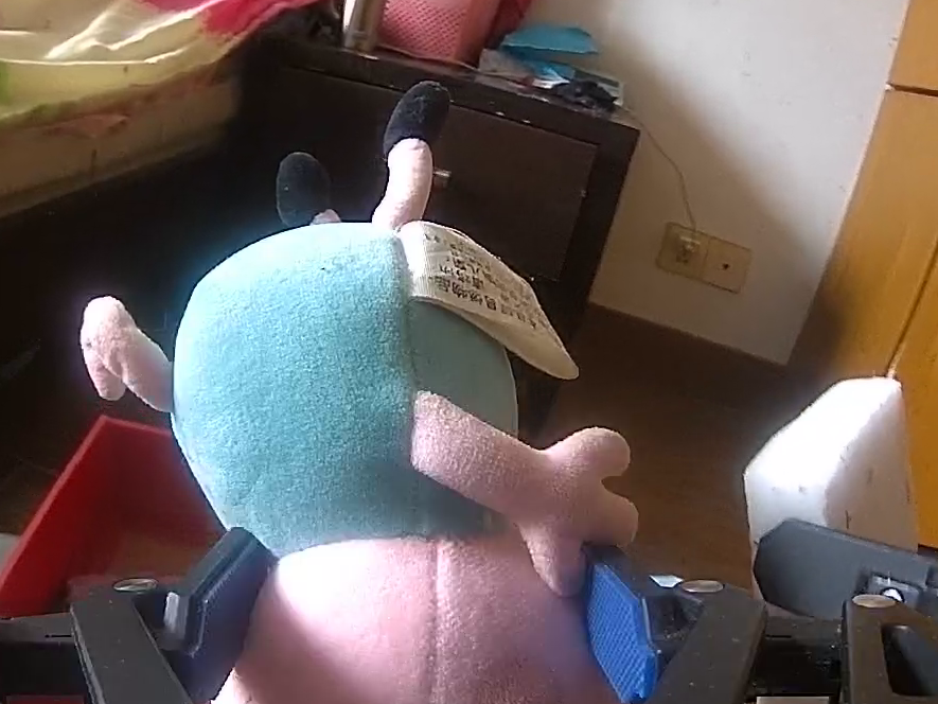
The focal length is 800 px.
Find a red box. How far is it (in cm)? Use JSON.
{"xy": [122, 512], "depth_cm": 39.9}
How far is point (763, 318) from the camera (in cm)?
135.3
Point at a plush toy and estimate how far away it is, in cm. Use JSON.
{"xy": [334, 388], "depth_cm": 12.0}
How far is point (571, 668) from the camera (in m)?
0.112
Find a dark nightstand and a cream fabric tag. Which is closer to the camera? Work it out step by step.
Dark nightstand: at (529, 168), depth ≈ 97.1 cm
Cream fabric tag: at (453, 274), depth ≈ 13.4 cm
Compare the depths: 13.4 < 97.1
Closer: cream fabric tag
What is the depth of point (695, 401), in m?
1.378
